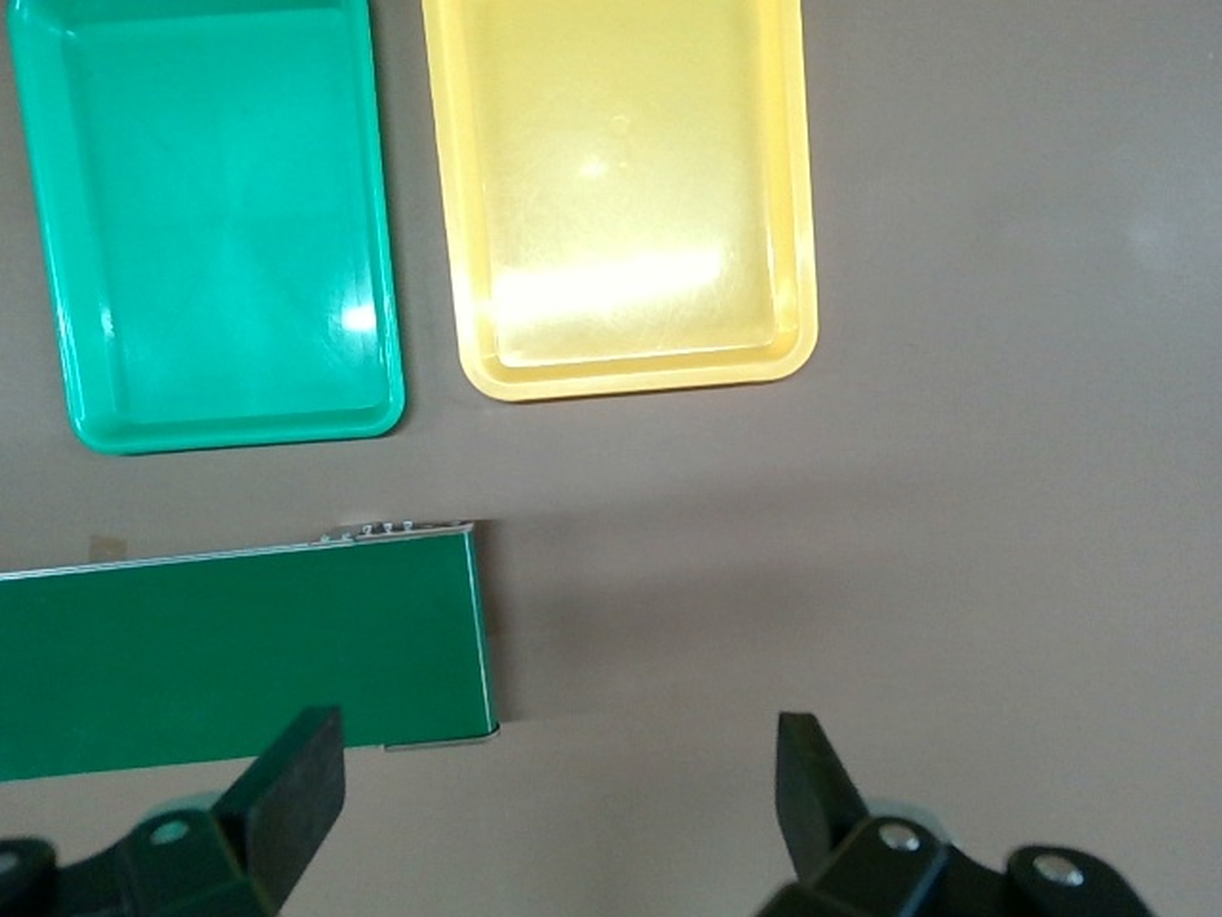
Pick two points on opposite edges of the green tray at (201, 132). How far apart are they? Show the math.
Real span: about 25.1 cm
Edge pixels: (42, 232), (382, 199)
Span in pixels = sqrt((382 - 42)^2 + (232 - 199)^2) = 342 px
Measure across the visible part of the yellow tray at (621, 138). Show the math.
Real span: about 26.4 cm
Edge pixels: (445, 202), (808, 180)
Span in pixels = sqrt((808 - 445)^2 + (202 - 180)^2) = 364 px
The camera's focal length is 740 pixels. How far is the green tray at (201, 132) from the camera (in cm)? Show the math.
Distance from the camera = focal length * real span / span in pixels = 740 * 25.1 / 342 = 54.3 cm
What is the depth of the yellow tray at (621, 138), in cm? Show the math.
Distance from the camera = focal length * real span / span in pixels = 740 * 26.4 / 364 = 53.7 cm
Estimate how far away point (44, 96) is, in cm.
53.5
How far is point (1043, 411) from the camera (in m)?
0.578
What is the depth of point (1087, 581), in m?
0.593
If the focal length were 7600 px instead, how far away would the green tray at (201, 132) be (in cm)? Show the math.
Distance from the camera = focal length * real span / span in pixels = 7600 * 25.1 / 342 = 557.8 cm
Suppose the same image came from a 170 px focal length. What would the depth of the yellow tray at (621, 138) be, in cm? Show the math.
Distance from the camera = focal length * real span / span in pixels = 170 * 26.4 / 364 = 12.3 cm
